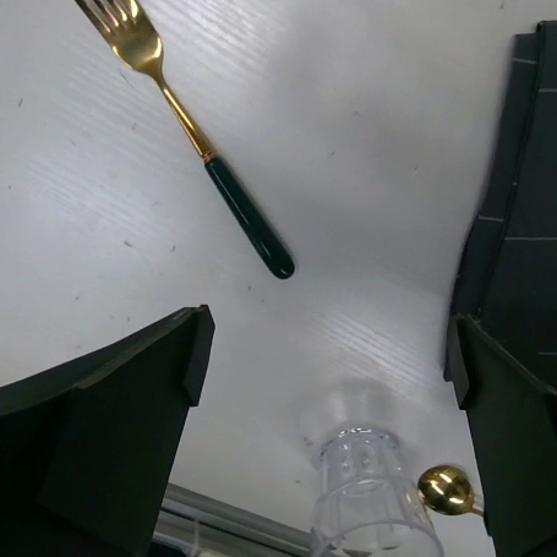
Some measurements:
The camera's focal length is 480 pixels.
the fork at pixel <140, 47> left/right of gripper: left
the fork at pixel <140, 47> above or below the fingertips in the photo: above
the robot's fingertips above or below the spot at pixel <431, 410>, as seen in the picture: above
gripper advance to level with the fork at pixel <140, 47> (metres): 0.160
